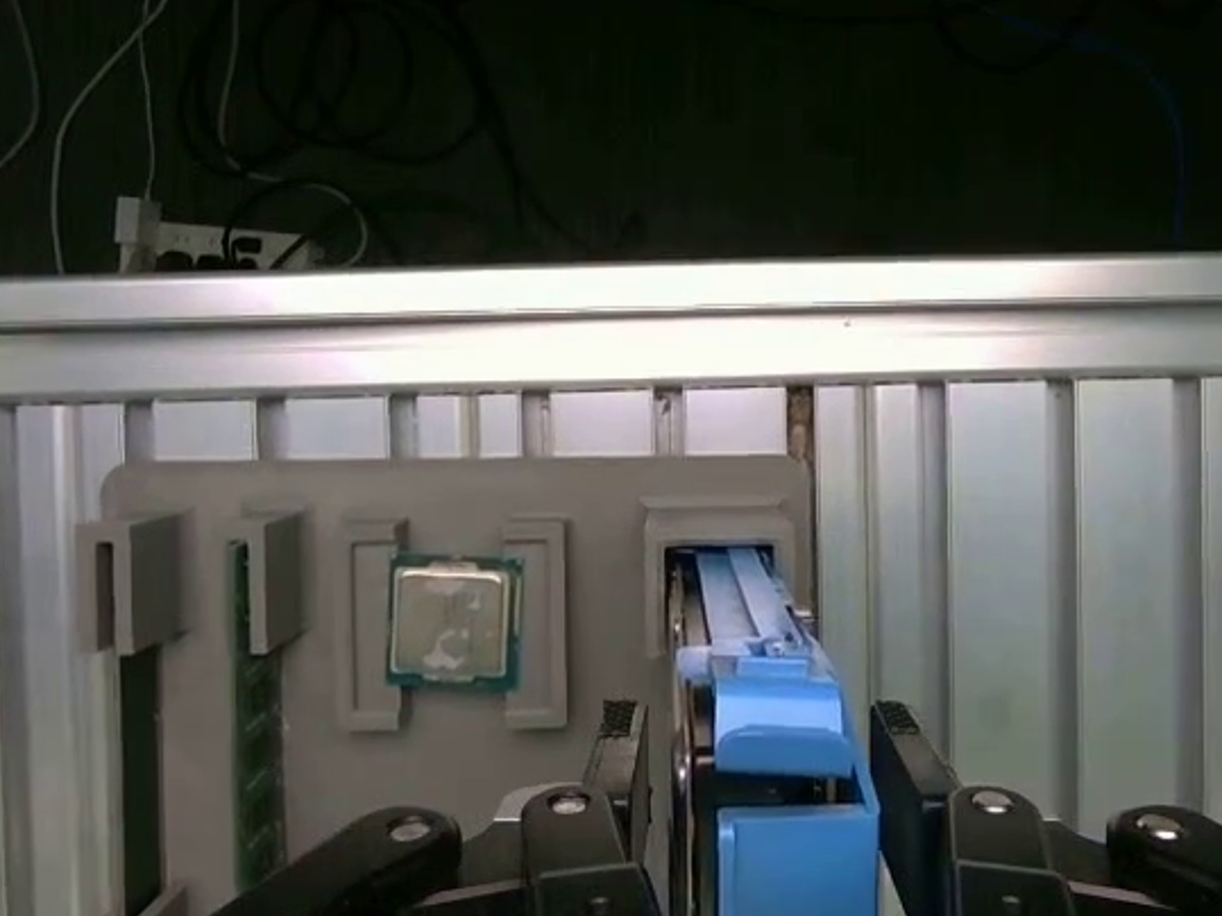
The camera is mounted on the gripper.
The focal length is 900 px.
Which direction, left or right as seen in the image, should the processor chip at (456,620) be nudged to get it closer to the disk?
(a) right
(b) left
(a)
If the camera panned left, would the grey fixture tray at (307,502)'s distance from the centre of the view grow?
(a) yes
(b) no
(b)
Suppose someone at the camera is told the disk is rightward of the processor chip at (456,620). Were they told the truth?
(a) no
(b) yes
(b)
Would the disk need a longer hook than the processor chip at (456,620) to pull it in to the camera?
(a) yes
(b) no
(b)
If this image were displayed normally, would the part of the grey fixture tray at (307,502) show up on the right or left half?
(a) left
(b) right
(a)
If a function returns true when its first argument is nearer the camera, does `check(the processor chip at (456,620), the disk)` return true?
(a) yes
(b) no
(b)
